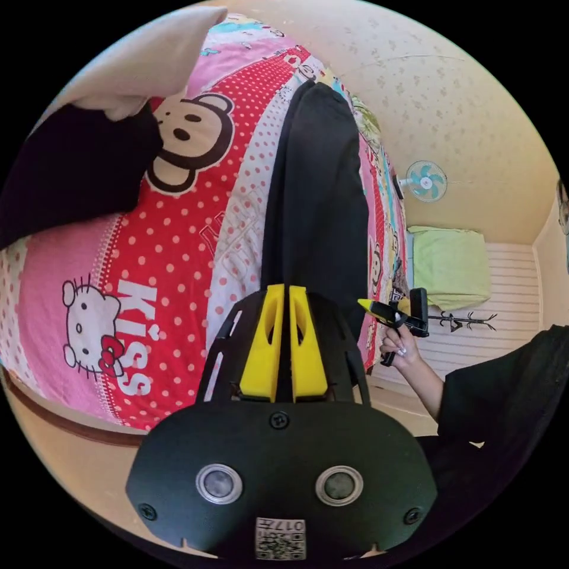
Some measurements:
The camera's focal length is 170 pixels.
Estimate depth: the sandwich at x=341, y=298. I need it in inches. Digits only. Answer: Can't see any sandwich
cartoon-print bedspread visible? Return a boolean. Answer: True
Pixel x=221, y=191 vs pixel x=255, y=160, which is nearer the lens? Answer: pixel x=221, y=191
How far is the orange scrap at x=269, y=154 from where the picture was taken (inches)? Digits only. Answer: Not visible
